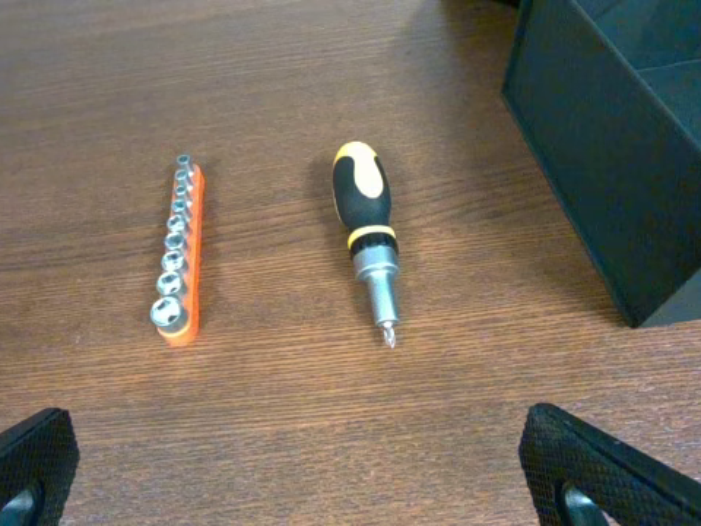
How far left or right of the fingertips is the yellow-and-black screwdriver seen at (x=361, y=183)?
Answer:
Right: 3.2 centimetres.
In the gripper's frame of reference, is the yellow-and-black screwdriver up or down from the jaws' axis, and how much?
Answer:
Up: 0.1 centimetres.
Find the distance between the yellow-and-black screwdriver and the camera.
Answer:
Approximately 24.8 centimetres.
